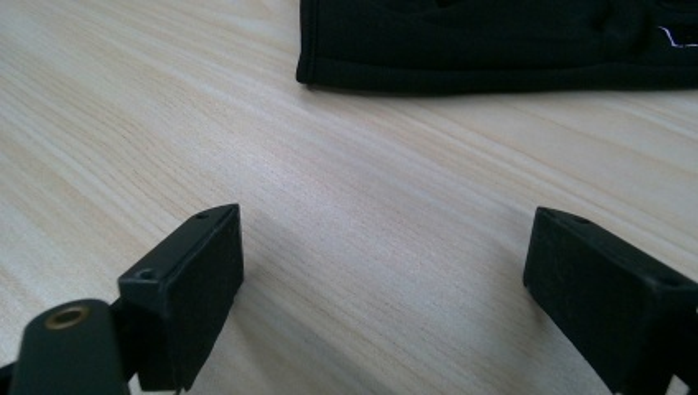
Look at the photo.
Question: Looking at this photo, what's the depth of the surface at (331, 48) in m?
Answer: roughly 0.126 m

Question: how far away is the surface at (331, 48) from the surface at (326, 23)
Report lengths in m.
Answer: roughly 0.008 m

Question: Between the surface at (208, 79) and the surface at (614, 165), how far is it in m?
Answer: roughly 0.153 m

Question: nearer the camera? the surface at (246, 353) or the surface at (514, 167)
Answer: the surface at (246, 353)

Question: Distance of the surface at (208, 79) from the lens in m?
Answer: roughly 0.143 m

Question: distance from the surface at (514, 167) to the surface at (260, 224) in m?
Answer: roughly 0.087 m

Question: Where along the depth axis is the surface at (260, 224), counting from the camera in m?
Answer: roughly 0.113 m

Question: Looking at this photo, what's the depth of the surface at (326, 23) in m?
Answer: roughly 0.125 m

